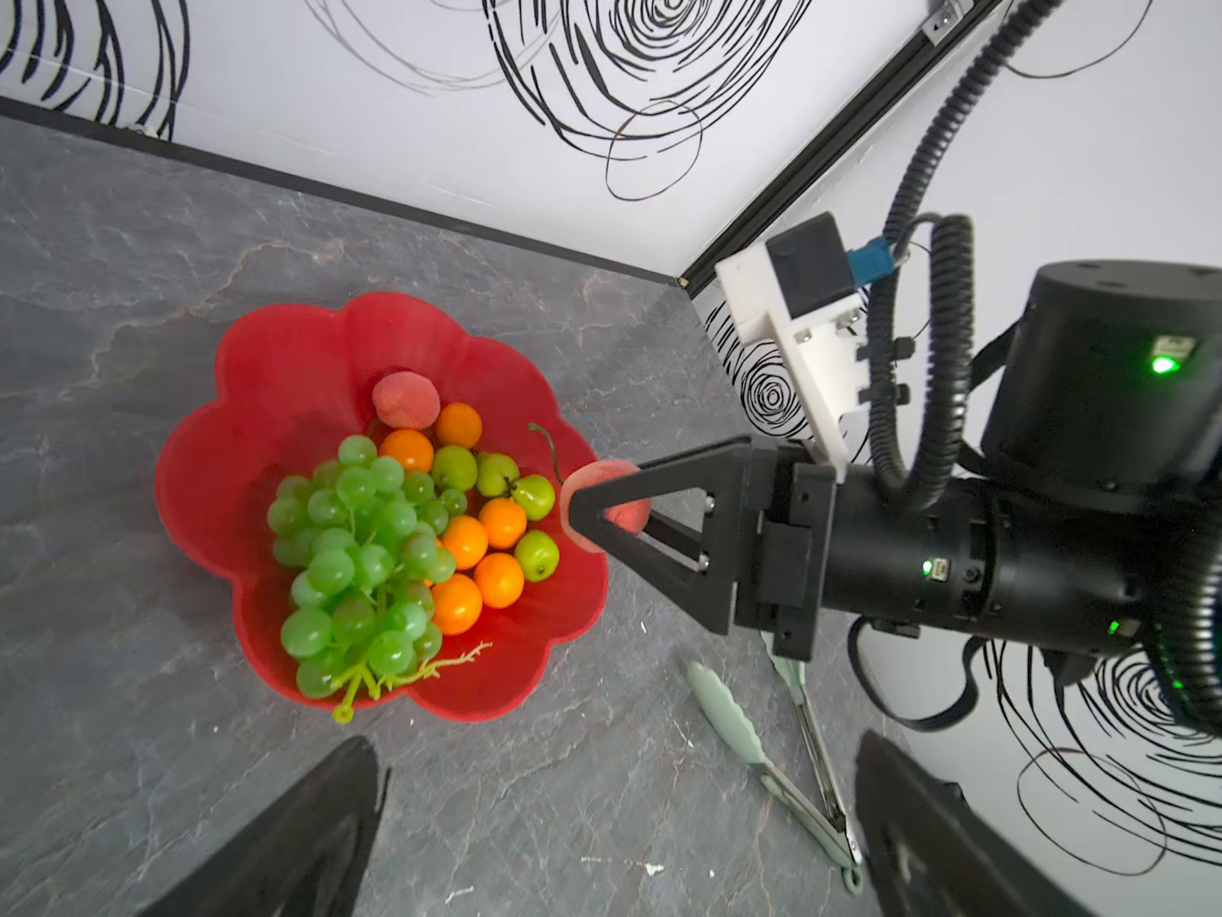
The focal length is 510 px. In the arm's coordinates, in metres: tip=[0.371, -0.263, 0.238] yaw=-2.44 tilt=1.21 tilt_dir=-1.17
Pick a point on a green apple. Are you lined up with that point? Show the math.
Green apple: at (535, 552)
Where the gripper would land if lowered vertically: (309, 835)
Gap right in the image ~ 0.081 m
Gap up in the image ~ 0.146 m
Image right, in the arm's axes = (cos(yaw), sin(yaw)) = (cos(-2.44), sin(-2.44)) = (-0.764, -0.645)
Image up, in the arm's axes = (-sin(yaw), cos(yaw)) = (0.645, -0.764)
Move = gap right * image right + gap up * image up = 0.081 * (-0.764, -0.645) + 0.146 * (0.645, -0.764) = (0.032, -0.164) m
Target = tip + move = (0.371, -0.263) + (0.032, -0.164) = (0.403, -0.427) m
Length of the move = sqrt(0.032**2 + (-0.164)**2) = 0.167 m
Lined up (within 0.02 m)? 0.167 >= 0.02, so no
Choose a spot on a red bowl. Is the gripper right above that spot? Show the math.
Red bowl: at (300, 358)
Where the gripper would land if lowered vertically: (309, 835)
Gap right in the image ~ -0.083 m
Gap up in the image ~ 0.212 m
Image right, in the arm's axes = (cos(yaw), sin(yaw)) = (cos(-2.44), sin(-2.44)) = (-0.764, -0.645)
Image up, in the arm's axes = (-sin(yaw), cos(yaw)) = (0.645, -0.764)
Move = gap right * image right + gap up * image up = -0.083 * (-0.764, -0.645) + 0.212 * (0.645, -0.764) = (0.200, -0.108) m
Target = tip + move = (0.371, -0.263) + (0.200, -0.108) = (0.571, -0.371) m
Length of the move = sqrt(0.200**2 + (-0.108)**2) = 0.227 m
Lined up (within 0.02 m)? 0.227 >= 0.02, so no
